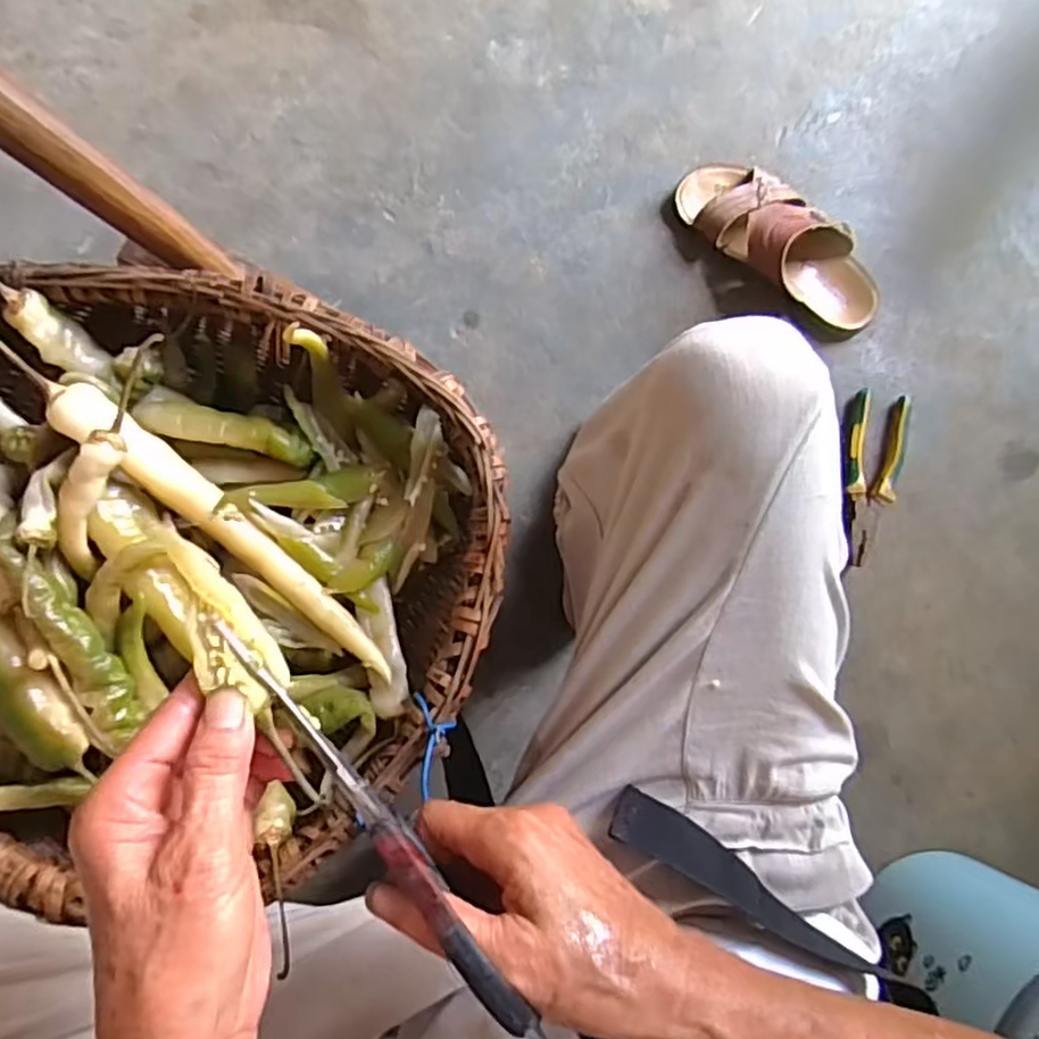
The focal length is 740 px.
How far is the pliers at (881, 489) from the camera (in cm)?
83.7
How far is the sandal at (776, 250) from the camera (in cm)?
80.6
